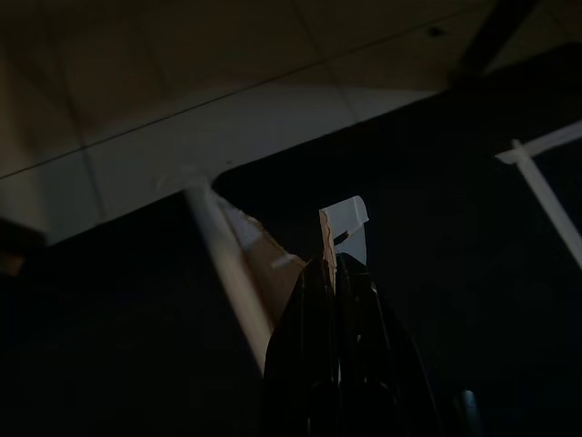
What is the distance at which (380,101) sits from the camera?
858mm

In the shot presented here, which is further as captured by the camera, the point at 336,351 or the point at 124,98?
the point at 124,98

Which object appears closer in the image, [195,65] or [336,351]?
[336,351]

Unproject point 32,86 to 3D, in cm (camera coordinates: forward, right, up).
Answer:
(86.0, -62.3, 31.5)

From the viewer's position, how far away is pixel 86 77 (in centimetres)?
86.7

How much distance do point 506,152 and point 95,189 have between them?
3.022 ft

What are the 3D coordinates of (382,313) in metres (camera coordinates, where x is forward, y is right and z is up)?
(0.079, 0.019, -0.020)

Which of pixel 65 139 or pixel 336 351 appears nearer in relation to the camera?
pixel 336 351

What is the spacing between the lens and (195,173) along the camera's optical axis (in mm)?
807

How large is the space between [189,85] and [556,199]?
0.862m

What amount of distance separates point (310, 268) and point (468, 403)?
0.719 meters

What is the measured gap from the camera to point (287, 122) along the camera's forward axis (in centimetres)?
84.1

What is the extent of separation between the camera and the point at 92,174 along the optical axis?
0.809 metres

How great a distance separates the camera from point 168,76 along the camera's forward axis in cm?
86.9

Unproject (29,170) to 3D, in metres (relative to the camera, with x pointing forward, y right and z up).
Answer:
(0.813, -0.594, 0.108)

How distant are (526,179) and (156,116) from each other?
2.770 ft

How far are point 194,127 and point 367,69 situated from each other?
43.4cm

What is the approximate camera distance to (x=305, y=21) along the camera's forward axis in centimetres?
91.4

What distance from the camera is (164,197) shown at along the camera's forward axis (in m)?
0.792

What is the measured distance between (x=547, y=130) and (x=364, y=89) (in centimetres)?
43.3

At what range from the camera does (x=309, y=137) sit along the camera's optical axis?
2.726 feet
